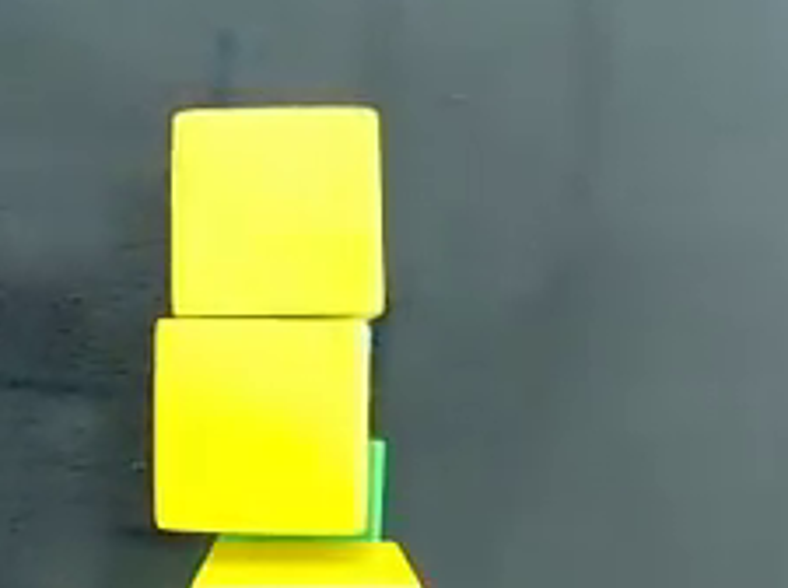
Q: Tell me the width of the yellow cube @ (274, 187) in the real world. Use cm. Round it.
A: 3 cm
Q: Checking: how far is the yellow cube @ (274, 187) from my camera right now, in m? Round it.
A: 0.11 m
